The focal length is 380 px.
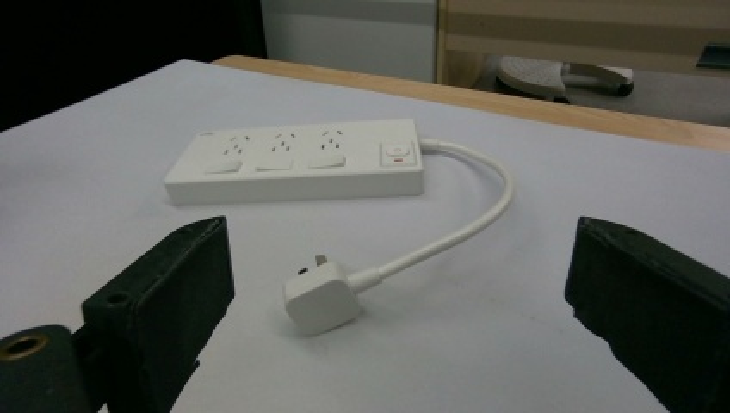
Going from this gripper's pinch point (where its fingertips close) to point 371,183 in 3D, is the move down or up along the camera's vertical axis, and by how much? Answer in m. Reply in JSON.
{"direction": "up", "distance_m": 0.025}

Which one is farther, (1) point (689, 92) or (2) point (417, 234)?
(1) point (689, 92)

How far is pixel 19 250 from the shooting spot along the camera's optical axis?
289 millimetres

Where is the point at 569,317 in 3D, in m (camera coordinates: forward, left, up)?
(0.210, -0.115, -0.063)

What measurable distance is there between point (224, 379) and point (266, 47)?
6.131 ft

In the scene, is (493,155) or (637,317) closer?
(637,317)

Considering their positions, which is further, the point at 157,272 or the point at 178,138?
the point at 178,138

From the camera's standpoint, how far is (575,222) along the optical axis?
0.272 metres

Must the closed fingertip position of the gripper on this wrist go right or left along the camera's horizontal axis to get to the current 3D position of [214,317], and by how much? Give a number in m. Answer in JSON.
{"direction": "left", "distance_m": 0.042}

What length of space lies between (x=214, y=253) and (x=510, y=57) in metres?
2.103

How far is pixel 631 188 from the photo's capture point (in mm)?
292

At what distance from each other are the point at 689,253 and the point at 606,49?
1277 mm

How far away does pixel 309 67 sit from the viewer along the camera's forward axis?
61.5 centimetres

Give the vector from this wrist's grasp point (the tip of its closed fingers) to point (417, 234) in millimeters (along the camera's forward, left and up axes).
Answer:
(158, -29, -14)

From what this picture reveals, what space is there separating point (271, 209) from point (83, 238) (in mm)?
150

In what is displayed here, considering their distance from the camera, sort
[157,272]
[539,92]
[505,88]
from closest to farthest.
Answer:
[157,272]
[539,92]
[505,88]

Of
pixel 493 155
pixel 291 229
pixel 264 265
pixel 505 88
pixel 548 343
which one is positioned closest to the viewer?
pixel 548 343

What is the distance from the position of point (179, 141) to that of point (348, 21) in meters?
1.352

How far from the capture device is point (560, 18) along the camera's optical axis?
4.079 ft

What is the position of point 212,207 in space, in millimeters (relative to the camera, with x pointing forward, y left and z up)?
(314, 127, -1)

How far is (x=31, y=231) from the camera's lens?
1.006ft

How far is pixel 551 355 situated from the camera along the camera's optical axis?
0.194m

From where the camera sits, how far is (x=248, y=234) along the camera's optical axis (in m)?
0.283

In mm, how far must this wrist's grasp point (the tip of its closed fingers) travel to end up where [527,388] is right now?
129

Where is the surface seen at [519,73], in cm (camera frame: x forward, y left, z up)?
(177.0, -73.5, 63.2)

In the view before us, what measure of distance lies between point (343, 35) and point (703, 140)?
1.471 metres

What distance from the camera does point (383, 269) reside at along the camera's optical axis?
0.207 m
